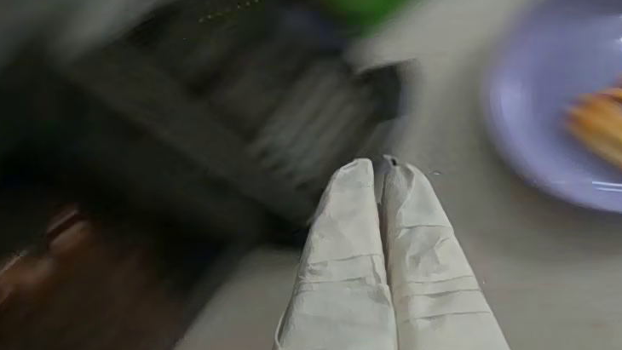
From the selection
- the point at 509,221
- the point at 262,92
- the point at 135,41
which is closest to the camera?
the point at 135,41

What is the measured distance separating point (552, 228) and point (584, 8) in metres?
0.177

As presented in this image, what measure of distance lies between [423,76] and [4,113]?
34.3 cm

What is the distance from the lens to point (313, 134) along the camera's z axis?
352mm

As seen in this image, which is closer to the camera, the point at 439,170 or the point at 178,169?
the point at 178,169

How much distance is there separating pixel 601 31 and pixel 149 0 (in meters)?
0.362

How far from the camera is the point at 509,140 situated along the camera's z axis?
40.9cm

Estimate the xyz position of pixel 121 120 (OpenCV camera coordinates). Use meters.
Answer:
(-0.079, -0.022, 0.231)

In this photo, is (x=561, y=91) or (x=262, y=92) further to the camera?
(x=561, y=91)

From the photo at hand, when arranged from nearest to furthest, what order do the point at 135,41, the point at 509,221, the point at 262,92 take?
the point at 135,41, the point at 262,92, the point at 509,221

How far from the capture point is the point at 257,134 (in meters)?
0.309

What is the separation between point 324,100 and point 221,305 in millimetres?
210

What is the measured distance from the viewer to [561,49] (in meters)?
0.430

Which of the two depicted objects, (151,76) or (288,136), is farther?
(288,136)

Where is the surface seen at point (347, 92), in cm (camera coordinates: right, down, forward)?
(2.4, -5.4, 36.8)

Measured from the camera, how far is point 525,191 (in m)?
0.408

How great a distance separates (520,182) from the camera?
0.411 metres

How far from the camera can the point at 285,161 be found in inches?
13.45

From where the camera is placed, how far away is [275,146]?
32.7cm

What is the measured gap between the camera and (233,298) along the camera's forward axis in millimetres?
456

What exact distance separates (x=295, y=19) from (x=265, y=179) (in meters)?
0.096

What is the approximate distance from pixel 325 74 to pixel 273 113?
0.048m

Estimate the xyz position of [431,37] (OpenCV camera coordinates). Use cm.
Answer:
(10.3, -11.8, 47.6)
